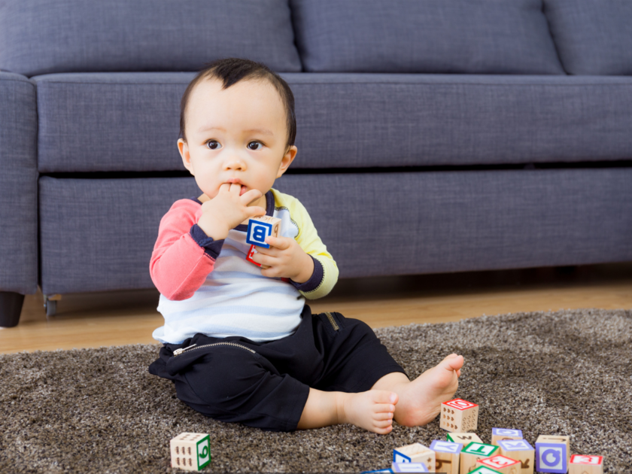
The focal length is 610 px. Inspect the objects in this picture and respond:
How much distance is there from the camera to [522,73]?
1.72 metres

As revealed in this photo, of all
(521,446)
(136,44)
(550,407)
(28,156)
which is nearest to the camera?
(521,446)

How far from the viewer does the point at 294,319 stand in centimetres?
82

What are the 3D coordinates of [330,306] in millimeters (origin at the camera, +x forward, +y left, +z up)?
(1392, -34, -160)

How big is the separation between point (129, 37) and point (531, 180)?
3.26ft

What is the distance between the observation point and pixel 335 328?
0.86 metres

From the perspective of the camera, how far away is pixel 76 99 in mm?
1165

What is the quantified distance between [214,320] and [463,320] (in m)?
0.58

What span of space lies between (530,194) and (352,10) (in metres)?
0.67

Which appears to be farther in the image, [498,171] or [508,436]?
[498,171]

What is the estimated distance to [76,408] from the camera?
772 millimetres

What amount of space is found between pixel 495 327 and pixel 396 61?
0.79 m

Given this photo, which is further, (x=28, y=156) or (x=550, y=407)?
(x=28, y=156)

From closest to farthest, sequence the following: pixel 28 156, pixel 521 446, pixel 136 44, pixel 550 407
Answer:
pixel 521 446
pixel 550 407
pixel 28 156
pixel 136 44

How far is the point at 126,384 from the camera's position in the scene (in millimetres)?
860

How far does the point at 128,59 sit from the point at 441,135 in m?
0.74

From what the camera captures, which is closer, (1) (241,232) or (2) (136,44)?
(1) (241,232)

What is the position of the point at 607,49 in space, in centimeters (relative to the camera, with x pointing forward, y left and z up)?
(175, -85, 55)

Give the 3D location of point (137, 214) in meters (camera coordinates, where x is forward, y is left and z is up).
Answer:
(1.21, 0.36, 0.05)

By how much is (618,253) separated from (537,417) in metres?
0.94

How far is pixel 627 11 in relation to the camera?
5.98ft

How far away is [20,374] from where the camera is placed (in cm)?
88

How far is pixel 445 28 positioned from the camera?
1634 mm
